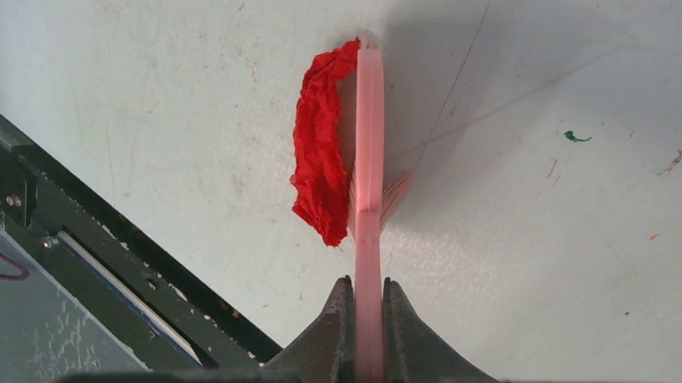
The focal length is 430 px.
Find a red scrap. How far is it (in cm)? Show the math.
Pixel: (321, 178)
Edges: (316, 230), (329, 52)
Span in the image = sqrt((329 - 316)**2 + (230 - 52)**2) = 178 px
Actual span ~ 10.4 cm
Depth = focal length * actual span / span in the image = 430 * 10.4 / 178 = 25.1 cm
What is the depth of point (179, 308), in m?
0.397
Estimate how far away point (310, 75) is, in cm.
24.6
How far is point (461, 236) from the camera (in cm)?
25.6
